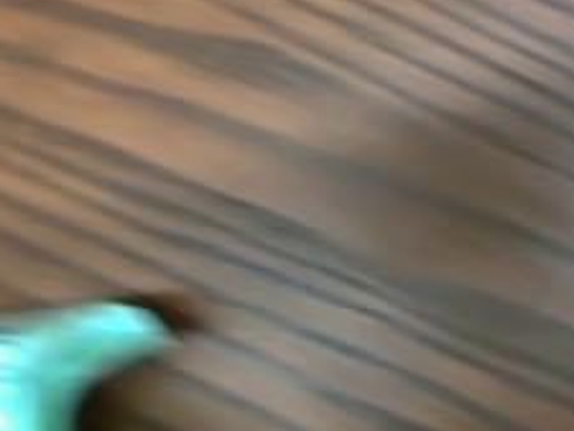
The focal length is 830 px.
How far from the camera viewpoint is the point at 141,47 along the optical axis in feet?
0.481

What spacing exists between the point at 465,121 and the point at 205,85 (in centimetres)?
4.3

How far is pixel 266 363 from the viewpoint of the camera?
0.139 metres

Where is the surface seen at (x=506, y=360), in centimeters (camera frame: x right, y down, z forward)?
(3.4, 2.3, 13.3)

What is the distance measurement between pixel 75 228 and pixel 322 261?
4.5 cm

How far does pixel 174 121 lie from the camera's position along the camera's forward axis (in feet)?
0.475

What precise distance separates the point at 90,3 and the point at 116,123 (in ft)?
0.074

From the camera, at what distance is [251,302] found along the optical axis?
0.461 feet

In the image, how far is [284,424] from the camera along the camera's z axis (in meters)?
0.138

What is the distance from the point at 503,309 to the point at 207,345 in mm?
48

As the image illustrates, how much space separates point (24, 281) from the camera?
5.85 inches

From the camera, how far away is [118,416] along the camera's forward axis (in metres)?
0.144

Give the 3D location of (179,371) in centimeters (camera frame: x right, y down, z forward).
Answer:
(-1.9, 2.7, 14.2)

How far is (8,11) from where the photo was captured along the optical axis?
0.152 meters

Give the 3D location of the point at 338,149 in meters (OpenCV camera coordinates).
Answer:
(0.008, -0.011, 0.139)

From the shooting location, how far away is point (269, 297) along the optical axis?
0.140 m

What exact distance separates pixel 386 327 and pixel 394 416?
1.4 cm

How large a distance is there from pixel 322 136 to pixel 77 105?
4.5 cm
